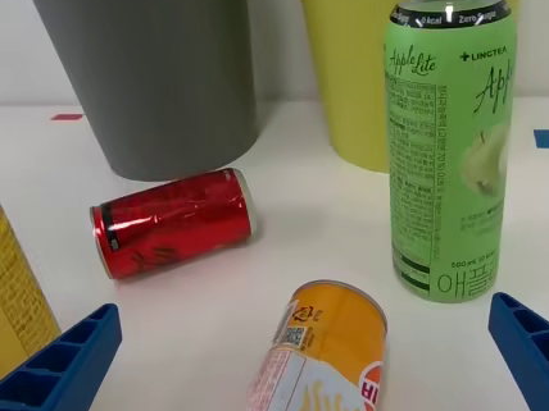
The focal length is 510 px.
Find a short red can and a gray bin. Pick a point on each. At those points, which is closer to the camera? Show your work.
Short red can: pixel (173, 220), depth ≈ 33.1 cm
Gray bin: pixel (154, 32), depth ≈ 39.8 cm
Compare the depths: 33.1 < 39.8
Closer to the camera: short red can
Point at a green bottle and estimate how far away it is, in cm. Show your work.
Position in the image: (449, 117)
Edges: (386, 104), (511, 104)
Size in pixels = 511 - 386 = 125 px
Physical size ≈ 6.0 cm
Distance from the camera = focal length * physical size / size in pixels = 510 * 6.0 / 125 = 24.5 cm
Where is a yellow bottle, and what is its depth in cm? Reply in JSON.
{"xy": [19, 295], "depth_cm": 21.3}
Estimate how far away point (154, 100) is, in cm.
42.9
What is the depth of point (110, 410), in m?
0.26
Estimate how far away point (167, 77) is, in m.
0.42
